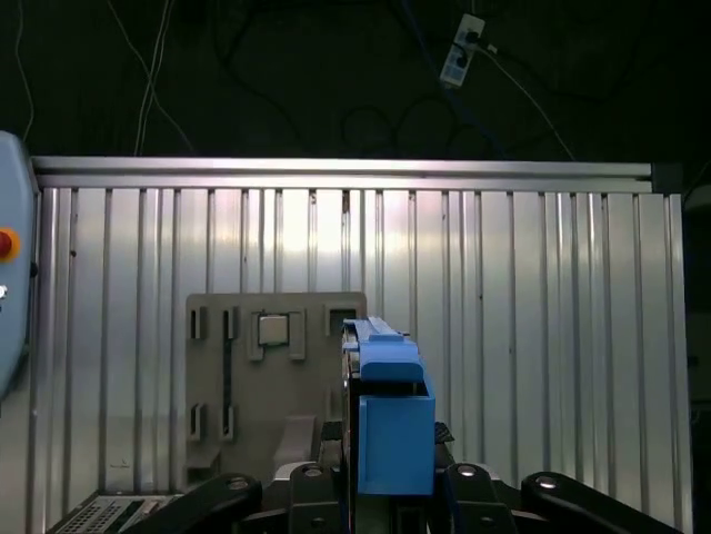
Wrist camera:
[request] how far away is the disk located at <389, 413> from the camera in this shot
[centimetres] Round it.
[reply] 11 cm or so.
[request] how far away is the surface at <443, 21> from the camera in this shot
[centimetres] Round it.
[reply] 139 cm or so.
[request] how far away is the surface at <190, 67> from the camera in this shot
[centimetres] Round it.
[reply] 136 cm or so.
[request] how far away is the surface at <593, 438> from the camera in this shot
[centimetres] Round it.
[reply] 53 cm or so.
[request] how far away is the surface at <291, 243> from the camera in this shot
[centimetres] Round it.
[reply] 52 cm or so.
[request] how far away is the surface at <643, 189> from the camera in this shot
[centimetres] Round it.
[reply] 54 cm or so.
